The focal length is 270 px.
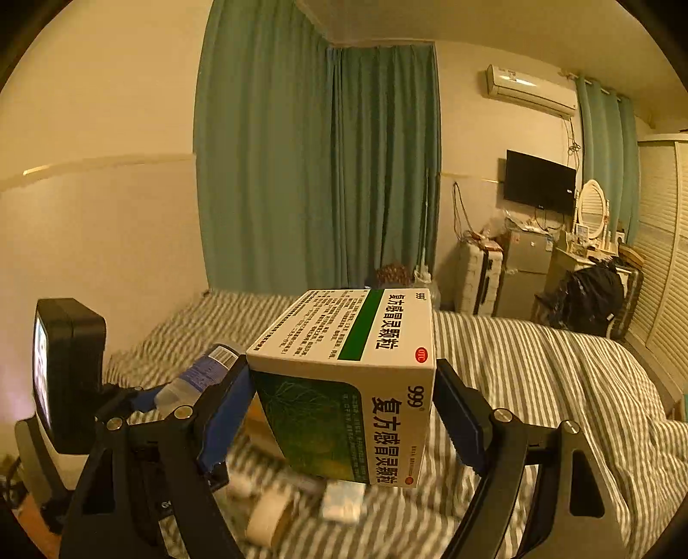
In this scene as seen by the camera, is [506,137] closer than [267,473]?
No

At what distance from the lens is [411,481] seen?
0.110 metres

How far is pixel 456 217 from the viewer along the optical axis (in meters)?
2.066

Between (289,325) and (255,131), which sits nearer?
(289,325)

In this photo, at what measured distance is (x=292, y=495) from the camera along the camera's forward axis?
0.292 m

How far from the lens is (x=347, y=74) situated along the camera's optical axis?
1859mm

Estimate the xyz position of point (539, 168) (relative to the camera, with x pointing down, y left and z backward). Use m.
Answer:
(-1.006, -1.636, -1.609)

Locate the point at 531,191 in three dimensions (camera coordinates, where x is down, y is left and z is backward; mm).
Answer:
(-815, -1582, -1717)

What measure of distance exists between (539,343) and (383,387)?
2.222 feet

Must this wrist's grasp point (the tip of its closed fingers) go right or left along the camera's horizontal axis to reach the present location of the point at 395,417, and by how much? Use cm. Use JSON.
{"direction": "right", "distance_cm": 1.9}

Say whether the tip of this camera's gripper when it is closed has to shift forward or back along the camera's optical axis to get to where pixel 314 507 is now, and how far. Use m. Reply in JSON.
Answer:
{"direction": "forward", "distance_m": 0.141}

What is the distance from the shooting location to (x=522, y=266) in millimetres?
1654

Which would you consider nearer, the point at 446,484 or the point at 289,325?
the point at 289,325

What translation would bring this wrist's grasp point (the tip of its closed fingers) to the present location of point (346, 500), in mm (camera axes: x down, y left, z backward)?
(238, -3, -135)

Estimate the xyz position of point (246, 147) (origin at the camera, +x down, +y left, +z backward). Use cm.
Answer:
(-65.1, 44.9, -104.3)

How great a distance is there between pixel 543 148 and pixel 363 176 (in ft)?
5.563

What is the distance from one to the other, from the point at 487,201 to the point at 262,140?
1.802 metres

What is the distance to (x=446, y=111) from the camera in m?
1.773

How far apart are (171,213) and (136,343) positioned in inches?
15.96

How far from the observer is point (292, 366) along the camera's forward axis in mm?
98

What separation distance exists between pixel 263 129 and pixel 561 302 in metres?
1.793

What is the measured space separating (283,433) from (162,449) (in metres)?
0.072

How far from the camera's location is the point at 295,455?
12.1 centimetres

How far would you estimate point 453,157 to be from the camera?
191.1 cm

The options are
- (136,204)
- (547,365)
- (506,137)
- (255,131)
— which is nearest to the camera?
(547,365)

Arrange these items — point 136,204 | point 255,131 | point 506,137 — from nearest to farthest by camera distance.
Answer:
point 136,204
point 255,131
point 506,137

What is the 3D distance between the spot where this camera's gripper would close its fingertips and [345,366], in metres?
0.039
